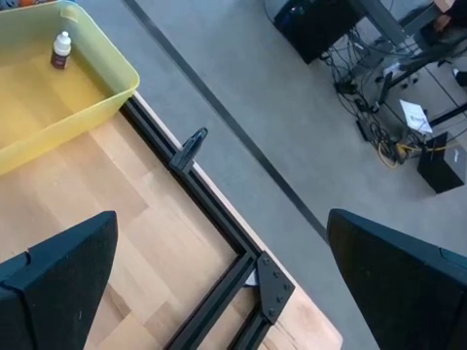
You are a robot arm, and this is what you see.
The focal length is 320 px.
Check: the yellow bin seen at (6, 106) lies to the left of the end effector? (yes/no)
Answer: yes
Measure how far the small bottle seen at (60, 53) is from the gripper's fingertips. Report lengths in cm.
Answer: 33.2 centimetres in a straight line.
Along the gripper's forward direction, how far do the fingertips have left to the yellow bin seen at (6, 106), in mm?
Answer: 233 millimetres more.
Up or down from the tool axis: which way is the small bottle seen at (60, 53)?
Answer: Move up.
